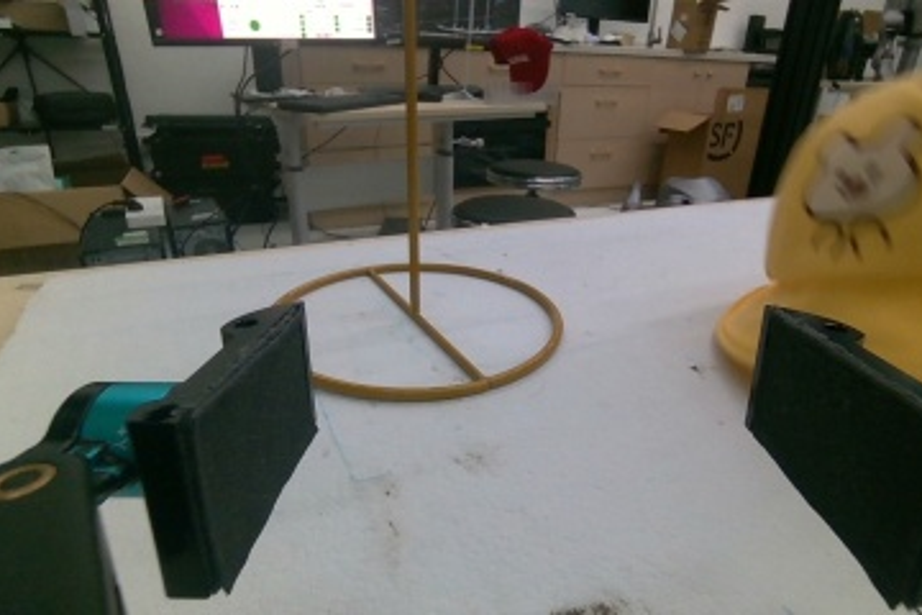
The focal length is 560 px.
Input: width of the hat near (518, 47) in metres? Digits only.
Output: 0.2
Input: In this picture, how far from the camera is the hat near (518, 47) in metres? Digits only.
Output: 1.7
